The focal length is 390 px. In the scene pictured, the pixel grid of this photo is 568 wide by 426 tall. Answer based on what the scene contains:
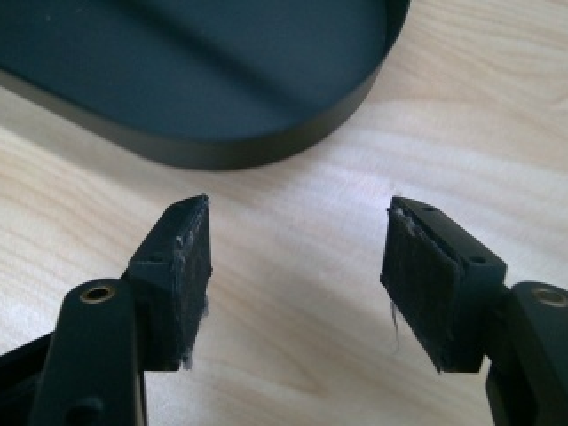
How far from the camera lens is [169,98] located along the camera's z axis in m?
0.161

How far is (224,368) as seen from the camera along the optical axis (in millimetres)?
136

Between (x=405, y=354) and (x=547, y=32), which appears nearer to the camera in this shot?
(x=405, y=354)

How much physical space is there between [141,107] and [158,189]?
1.47 inches

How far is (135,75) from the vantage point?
0.163 metres

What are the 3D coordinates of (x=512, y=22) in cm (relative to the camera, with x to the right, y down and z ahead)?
(10.6, -8.9, 18.4)

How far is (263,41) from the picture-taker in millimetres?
170

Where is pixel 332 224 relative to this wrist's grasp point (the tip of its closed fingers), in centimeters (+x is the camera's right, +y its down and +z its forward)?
(1.5, -0.2, 4.0)

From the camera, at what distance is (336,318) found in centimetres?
14.3

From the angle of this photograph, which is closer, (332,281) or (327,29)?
(332,281)

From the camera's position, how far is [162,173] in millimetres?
154

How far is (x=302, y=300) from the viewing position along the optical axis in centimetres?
14.4

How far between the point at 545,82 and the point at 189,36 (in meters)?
0.160

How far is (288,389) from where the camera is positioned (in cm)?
13.6

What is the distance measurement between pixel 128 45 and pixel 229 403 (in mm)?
153

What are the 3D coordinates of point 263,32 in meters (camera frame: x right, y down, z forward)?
(-0.009, -0.081, 0.172)

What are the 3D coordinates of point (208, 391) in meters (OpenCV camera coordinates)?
(-0.027, 0.063, 0.134)

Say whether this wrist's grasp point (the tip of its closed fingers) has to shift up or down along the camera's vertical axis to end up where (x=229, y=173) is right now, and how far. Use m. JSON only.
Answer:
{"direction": "up", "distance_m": 0.023}

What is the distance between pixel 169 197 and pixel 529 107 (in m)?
0.159

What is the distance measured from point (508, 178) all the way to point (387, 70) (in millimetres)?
68

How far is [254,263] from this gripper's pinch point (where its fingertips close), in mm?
39

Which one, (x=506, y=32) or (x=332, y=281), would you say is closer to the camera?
(x=332, y=281)

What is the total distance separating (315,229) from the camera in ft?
0.497

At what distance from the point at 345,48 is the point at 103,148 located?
11.2cm

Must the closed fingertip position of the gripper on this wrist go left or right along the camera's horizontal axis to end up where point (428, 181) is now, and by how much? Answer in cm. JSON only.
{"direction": "right", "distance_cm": 5.5}
